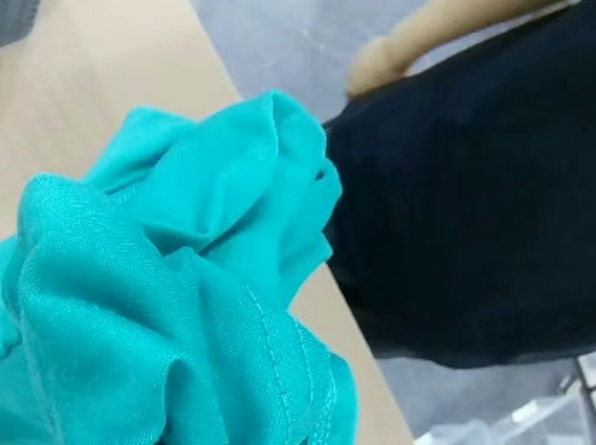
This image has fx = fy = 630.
Tell me the distance between the camera and the spot at pixel (154, 42). No need to be exact.
Answer: 54 centimeters
Need the closer of the spot at pixel (429, 112) and the spot at pixel (247, 385) to the camera.
Answer: the spot at pixel (247, 385)
Compare the depth of the spot at pixel (583, 259) and the spot at pixel (87, 137). Which is farther?
Answer: the spot at pixel (87, 137)
How much distance separates the camera from the spot at pixel (441, 425)? No need to be exact.
Answer: 162 centimeters
